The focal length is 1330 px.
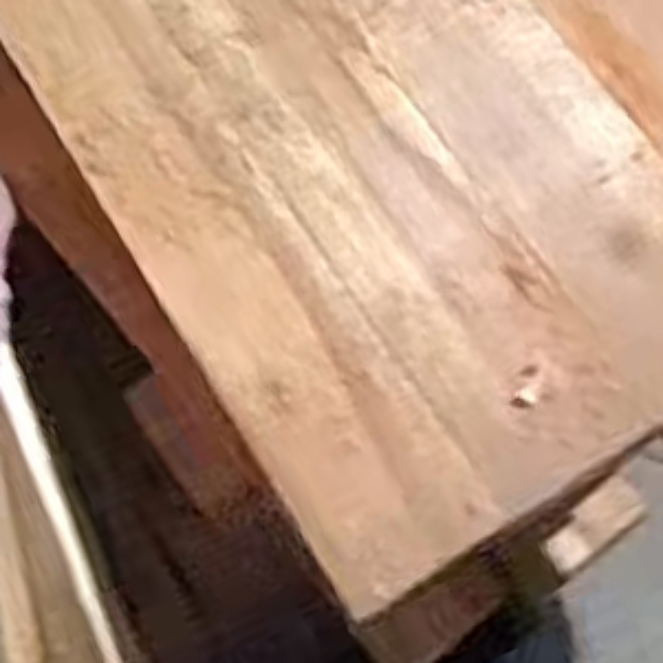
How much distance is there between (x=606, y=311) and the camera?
46.6 centimetres

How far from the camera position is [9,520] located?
21.81 inches

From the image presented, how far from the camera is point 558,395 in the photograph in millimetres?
458

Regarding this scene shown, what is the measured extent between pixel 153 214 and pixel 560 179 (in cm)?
15.3

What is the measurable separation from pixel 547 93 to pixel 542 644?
0.892ft

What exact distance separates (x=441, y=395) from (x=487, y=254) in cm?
5.4

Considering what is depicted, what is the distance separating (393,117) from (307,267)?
6.7 centimetres

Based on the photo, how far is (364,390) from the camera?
0.47 m

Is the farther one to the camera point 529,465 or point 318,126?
point 318,126

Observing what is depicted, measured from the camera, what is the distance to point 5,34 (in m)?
0.54

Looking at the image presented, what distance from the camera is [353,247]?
48.9 cm

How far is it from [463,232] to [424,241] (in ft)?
0.05

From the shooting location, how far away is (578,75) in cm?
49.7

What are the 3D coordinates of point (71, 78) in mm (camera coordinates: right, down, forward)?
(-106, -103, 529)

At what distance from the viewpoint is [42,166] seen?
1.788 ft

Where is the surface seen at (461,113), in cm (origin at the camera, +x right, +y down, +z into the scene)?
(4.9, -8.2, 49.9)

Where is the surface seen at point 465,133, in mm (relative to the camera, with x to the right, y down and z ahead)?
(50, -74, 497)

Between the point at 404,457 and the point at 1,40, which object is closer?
the point at 404,457

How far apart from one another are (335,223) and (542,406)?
0.10 meters

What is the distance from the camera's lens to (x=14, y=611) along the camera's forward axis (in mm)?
546

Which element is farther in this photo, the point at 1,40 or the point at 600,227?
the point at 1,40
